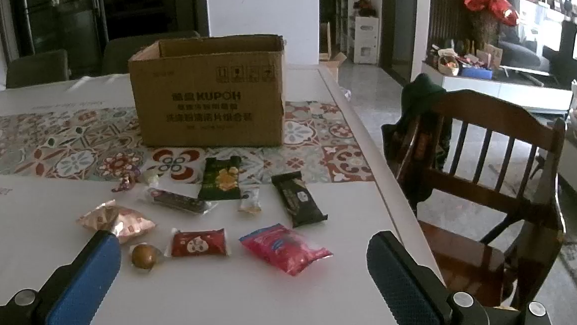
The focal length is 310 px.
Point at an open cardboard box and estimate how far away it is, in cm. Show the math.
Position in the image: (210, 95)
Endpoints: (131, 91), (283, 91)
Size in the image = 283 - 131 = 152 px
Actual size ≈ 22.8 cm
Depth = focal length × actual size / size in the image = 310 × 22.8 / 152 = 46.5 cm
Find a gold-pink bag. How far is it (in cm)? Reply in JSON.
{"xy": [117, 221], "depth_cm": 29.7}
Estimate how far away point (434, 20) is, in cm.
210.4
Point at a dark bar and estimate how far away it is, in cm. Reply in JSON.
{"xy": [180, 201], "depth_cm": 35.4}
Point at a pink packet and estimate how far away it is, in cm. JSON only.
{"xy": [285, 248], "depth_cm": 27.3}
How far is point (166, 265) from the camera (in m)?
0.288
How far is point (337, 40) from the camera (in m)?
3.834
